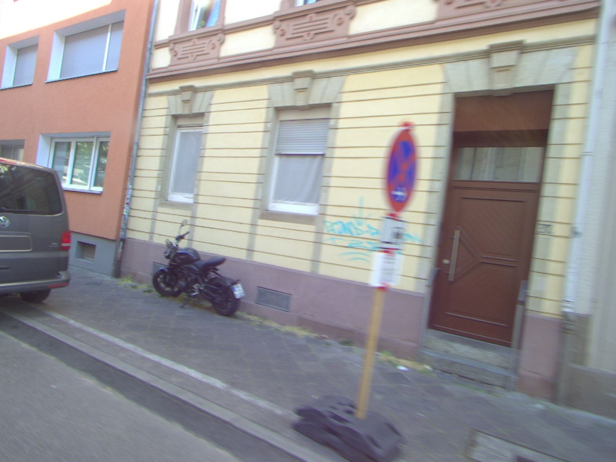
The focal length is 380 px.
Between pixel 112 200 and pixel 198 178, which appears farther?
pixel 112 200

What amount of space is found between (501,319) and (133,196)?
7.34 m

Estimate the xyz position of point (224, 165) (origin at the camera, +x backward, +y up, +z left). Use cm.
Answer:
(-697, 115, 154)

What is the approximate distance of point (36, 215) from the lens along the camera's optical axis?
4.79m

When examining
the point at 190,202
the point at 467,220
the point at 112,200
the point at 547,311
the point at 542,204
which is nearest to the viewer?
the point at 547,311

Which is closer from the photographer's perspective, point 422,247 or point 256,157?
point 422,247

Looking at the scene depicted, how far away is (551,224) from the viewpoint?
4429mm

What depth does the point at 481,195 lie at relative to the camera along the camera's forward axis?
17.8ft

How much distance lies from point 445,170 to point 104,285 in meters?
6.56

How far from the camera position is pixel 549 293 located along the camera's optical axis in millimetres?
4387

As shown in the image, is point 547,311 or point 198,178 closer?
point 547,311

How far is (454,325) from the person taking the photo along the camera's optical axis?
5.41 meters

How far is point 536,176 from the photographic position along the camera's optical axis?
16.8ft

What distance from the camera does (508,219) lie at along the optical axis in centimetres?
525

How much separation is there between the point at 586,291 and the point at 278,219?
4.17 m

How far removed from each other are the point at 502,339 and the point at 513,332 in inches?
6.5

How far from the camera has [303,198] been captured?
638 cm

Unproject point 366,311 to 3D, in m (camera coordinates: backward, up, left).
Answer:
(-5.32, -1.09, -0.82)

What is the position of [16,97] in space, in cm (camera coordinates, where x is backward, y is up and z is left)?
(-1115, 381, 865)

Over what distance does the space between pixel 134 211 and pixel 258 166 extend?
336cm

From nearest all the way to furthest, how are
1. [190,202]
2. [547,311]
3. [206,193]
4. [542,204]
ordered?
[547,311], [542,204], [206,193], [190,202]

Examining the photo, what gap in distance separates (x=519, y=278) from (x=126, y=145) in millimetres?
7931

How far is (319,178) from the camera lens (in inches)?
246
